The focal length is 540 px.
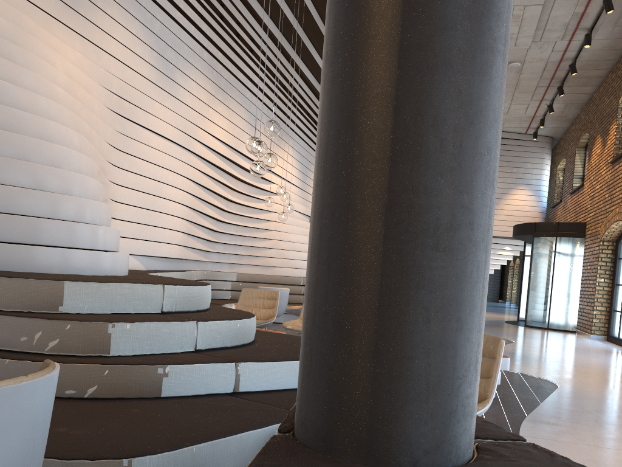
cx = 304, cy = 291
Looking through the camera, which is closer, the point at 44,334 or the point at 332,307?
the point at 332,307

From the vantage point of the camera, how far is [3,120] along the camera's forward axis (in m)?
3.50

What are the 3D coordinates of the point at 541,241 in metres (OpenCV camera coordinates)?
(6.17, -1.31, 13.97)

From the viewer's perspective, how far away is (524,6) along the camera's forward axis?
31.2ft

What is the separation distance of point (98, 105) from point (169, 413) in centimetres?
385

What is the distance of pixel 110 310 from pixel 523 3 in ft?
31.6

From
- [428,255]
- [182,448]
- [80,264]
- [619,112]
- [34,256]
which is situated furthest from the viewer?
[619,112]

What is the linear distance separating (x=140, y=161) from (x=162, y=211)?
0.74m

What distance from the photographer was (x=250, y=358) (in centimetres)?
292

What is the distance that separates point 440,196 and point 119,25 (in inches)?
221

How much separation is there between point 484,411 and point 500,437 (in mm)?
1726

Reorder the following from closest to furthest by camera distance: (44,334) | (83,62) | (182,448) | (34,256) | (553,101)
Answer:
(182,448)
(44,334)
(34,256)
(83,62)
(553,101)

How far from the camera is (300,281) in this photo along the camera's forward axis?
11.1 m

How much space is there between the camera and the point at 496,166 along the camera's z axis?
1033mm

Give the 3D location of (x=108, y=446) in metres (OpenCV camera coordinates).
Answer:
(-0.70, 0.55, 1.91)

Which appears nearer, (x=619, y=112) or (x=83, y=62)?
(x=83, y=62)

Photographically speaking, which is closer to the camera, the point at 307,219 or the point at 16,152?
the point at 16,152

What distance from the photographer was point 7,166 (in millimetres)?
3372

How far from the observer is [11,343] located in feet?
8.41

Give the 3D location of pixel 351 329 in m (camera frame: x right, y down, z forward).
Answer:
(0.09, 0.07, 0.98)

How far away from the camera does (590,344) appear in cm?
1080

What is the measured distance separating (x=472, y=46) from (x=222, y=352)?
236cm

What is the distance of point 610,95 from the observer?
12.1 meters
